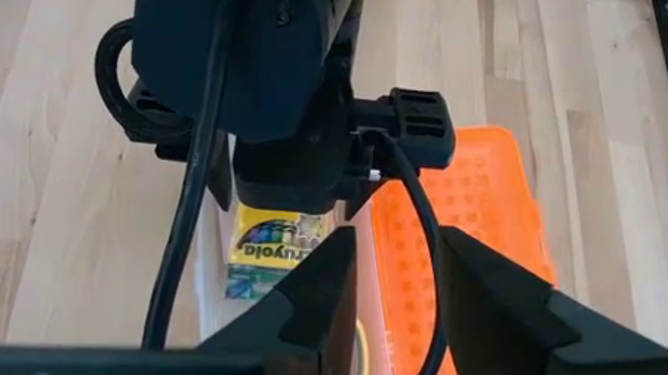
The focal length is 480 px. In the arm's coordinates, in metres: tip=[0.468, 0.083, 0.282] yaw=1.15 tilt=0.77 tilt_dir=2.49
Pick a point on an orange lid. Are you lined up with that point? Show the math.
Orange lid: pixel (480, 193)
Where the gripper would land if lowered vertically: (278, 331)
Offset right in the image: about 0.180 m
Offset up in the image: about 0.124 m
Image right, in the arm's axes = (cos(yaw), sin(yaw)) = (cos(1.15), sin(1.15)) = (0.408, 0.913)
Image up, in the arm's axes = (-sin(yaw), cos(yaw)) = (-0.913, 0.408)
Move = offset right * image right + offset up * image up = 0.180 * (0.408, 0.913) + 0.124 * (-0.913, 0.408) = (-0.040, 0.215) m
New position = tip + move = (0.468, 0.083) + (-0.040, 0.215) = (0.428, 0.298) m
Length of the move = sqrt((-0.040)^2 + 0.215^2) = 0.219 m
Lined up (within 0.02 m)? 0.219 >= 0.02, so no
